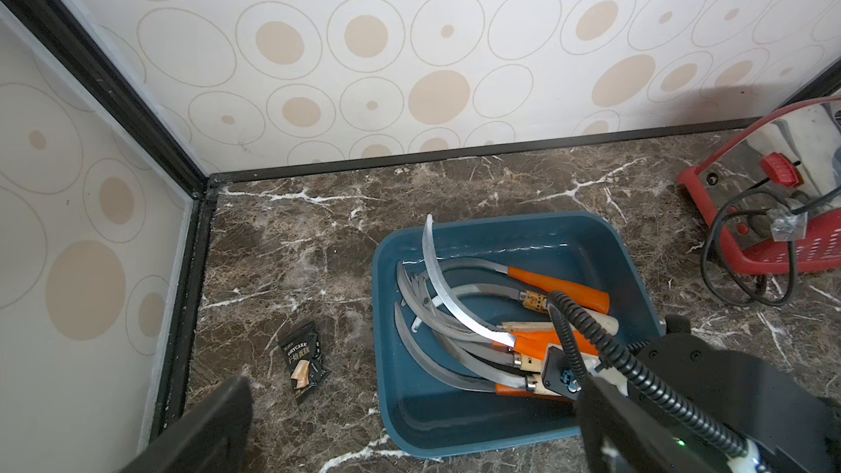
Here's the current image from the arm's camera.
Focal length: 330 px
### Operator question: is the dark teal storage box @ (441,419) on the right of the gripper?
yes

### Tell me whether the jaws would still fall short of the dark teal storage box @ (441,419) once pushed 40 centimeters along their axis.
no

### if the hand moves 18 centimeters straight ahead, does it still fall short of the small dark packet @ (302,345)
yes

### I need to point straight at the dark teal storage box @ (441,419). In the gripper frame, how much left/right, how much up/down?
3.1 centimeters to the right / 31.5 centimeters down

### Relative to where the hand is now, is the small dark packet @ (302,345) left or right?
left

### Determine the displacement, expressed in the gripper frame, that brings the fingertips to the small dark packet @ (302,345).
14.6 centimeters to the left / 25.8 centimeters down / 24.5 centimeters forward

